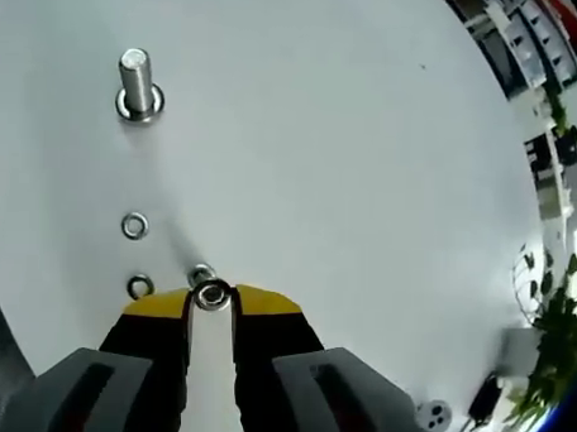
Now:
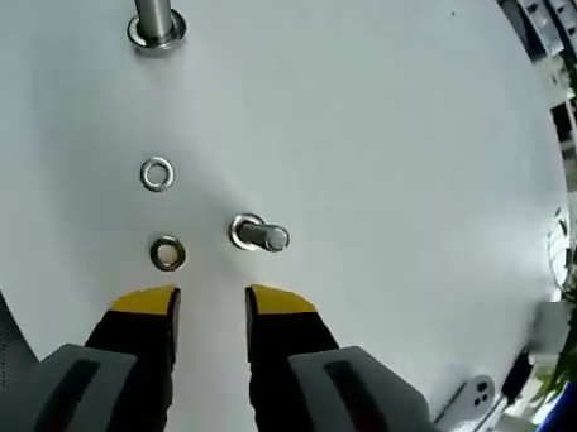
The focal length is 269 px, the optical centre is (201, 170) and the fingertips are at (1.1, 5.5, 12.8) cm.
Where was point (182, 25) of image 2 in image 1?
[162, 101]
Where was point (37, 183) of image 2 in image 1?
[35, 224]
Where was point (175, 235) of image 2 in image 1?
[147, 274]
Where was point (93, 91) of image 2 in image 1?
[83, 152]
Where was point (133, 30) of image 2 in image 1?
[120, 102]
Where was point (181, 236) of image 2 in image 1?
[151, 275]
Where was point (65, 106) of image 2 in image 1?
[59, 162]
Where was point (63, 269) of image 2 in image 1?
[56, 295]
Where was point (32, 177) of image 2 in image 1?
[30, 219]
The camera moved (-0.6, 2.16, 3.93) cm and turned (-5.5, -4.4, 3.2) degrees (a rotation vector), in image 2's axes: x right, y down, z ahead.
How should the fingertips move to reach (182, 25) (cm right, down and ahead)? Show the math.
In image 1: (162, 101)
Lens distortion: too large to triangulate
Depth by eye: about 14.9 cm
Right of the camera: about -1.2 cm
Down from the camera: about -9.0 cm
Offset = (right, down, depth) - fingertips = (-1.2, -9.0, 14.9) - (1.1, 5.5, 12.8) = (-2.3, -14.5, 2.1) cm
If I closed now, would that point be between the fingertips? no
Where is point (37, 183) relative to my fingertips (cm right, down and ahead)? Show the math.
In image 1: (35, 224)
Lens distortion: too large to triangulate
Depth by eye: about 14.4 cm
Right of the camera: about -10.2 cm
Down from the camera: about 0.8 cm
Offset = (right, down, depth) - fingertips = (-10.2, 0.8, 14.4) - (1.1, 5.5, 12.8) = (-11.3, -4.7, 1.6) cm
If I closed now, would that point be between the fingertips? no
